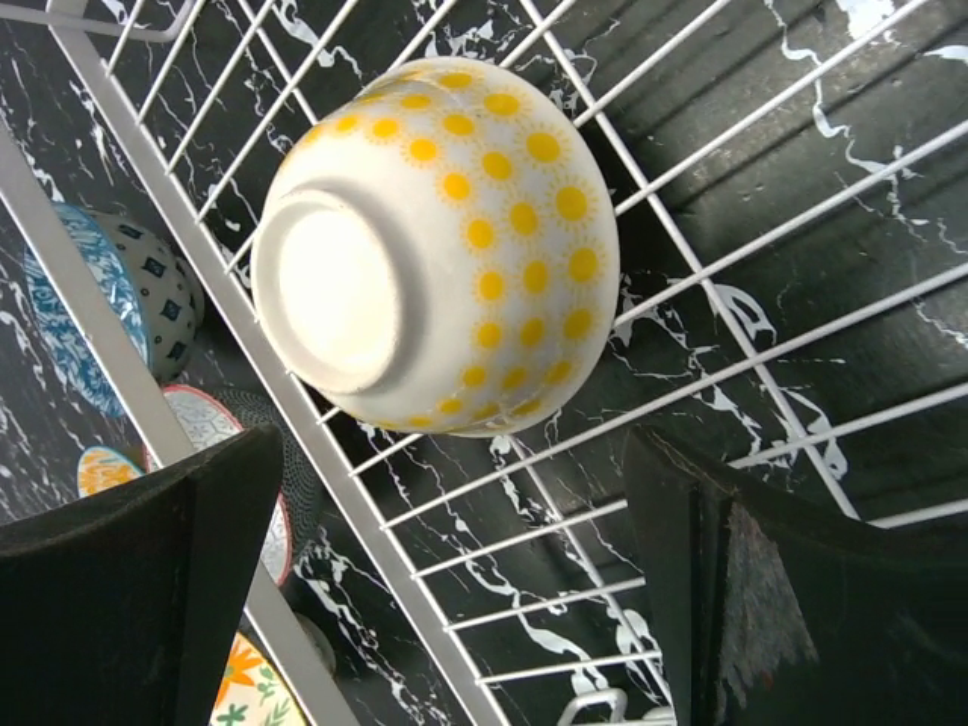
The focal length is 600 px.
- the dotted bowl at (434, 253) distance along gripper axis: 2.9cm
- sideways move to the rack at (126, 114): Left 14.7cm
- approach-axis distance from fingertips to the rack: 17.1cm
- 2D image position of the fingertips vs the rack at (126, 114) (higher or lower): Lower
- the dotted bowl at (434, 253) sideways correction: Left 0.3cm
